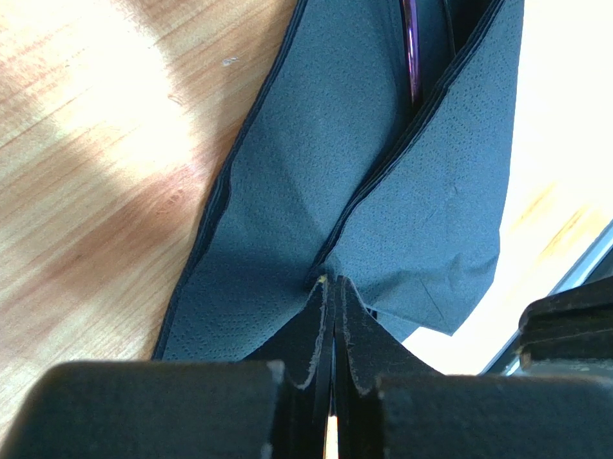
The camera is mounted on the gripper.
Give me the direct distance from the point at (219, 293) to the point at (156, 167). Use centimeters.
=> I get 4.2 centimeters.
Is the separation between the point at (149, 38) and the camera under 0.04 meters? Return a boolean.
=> False
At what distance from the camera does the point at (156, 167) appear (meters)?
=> Close to 0.100 meters.
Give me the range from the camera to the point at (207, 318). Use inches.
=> The point at (207, 318) sits about 5.0 inches away.
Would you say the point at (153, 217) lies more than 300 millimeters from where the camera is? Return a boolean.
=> False
